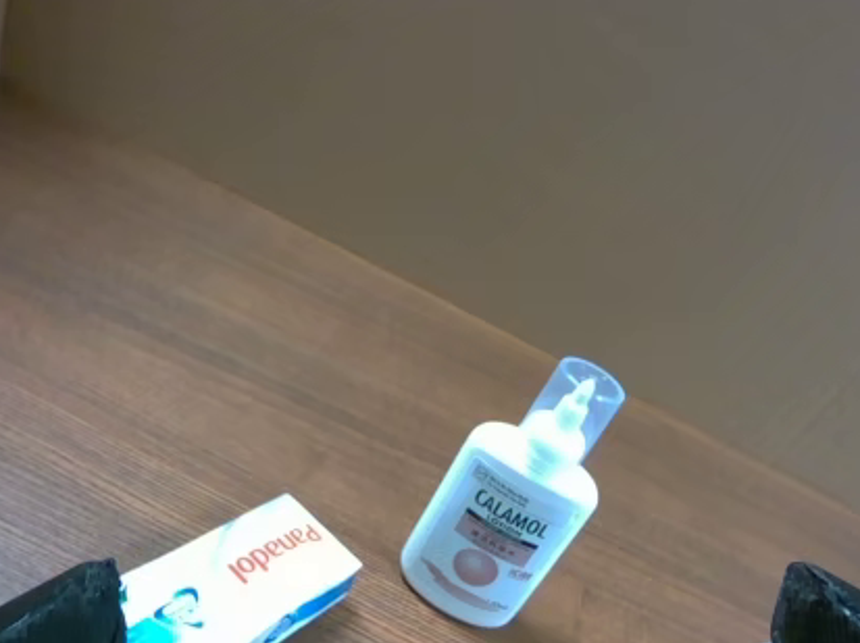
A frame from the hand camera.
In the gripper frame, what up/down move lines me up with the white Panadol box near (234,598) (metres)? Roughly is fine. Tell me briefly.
It's 0.12 metres down in the gripper's frame.
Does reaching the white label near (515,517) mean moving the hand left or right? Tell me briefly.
My answer: right.
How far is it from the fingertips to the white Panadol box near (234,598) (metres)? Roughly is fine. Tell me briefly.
0.18 metres in a straight line.
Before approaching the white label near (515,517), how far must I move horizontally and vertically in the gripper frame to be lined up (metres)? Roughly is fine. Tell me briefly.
Move the gripper 0.03 metres right and 0.12 metres down.
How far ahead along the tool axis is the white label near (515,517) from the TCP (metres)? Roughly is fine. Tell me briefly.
0.16 metres.
